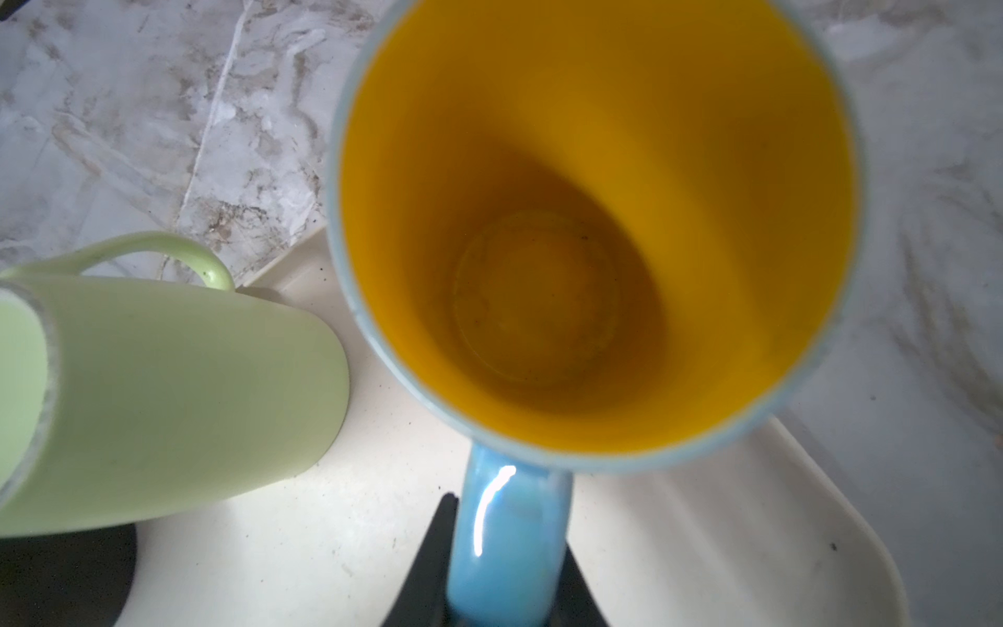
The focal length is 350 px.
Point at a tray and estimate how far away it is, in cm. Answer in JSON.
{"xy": [733, 538], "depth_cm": 13.9}
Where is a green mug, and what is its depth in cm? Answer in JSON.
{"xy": [175, 393], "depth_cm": 10.0}
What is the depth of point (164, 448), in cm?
10.0
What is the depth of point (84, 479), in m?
0.09
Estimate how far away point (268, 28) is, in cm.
25.5
